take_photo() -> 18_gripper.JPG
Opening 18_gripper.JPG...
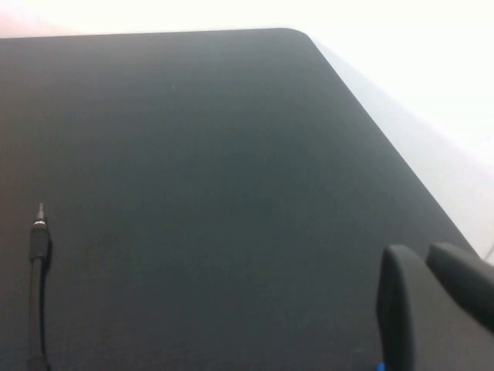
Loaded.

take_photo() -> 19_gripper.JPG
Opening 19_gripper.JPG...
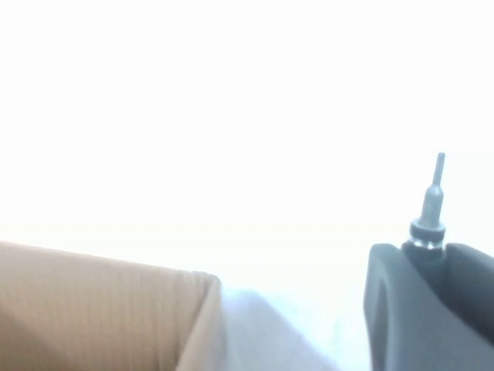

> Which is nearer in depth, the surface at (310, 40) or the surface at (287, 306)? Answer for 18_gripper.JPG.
The surface at (287, 306)
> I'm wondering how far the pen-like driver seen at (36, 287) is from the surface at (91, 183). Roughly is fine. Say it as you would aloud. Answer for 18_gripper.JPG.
Ten centimetres
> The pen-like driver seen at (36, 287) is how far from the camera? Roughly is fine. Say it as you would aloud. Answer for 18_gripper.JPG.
Twenty-eight centimetres
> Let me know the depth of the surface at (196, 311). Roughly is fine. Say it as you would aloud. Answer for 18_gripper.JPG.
Twenty-eight centimetres
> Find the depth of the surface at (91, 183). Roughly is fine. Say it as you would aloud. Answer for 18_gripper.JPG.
Thirty-six centimetres
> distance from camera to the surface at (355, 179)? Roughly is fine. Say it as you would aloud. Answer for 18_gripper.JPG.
Forty centimetres
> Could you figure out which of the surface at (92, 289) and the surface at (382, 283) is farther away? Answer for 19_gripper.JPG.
The surface at (92, 289)
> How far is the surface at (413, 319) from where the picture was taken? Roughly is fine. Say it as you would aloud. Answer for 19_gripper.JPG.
Eight centimetres
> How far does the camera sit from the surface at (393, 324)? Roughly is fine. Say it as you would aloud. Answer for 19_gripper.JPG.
Seven centimetres
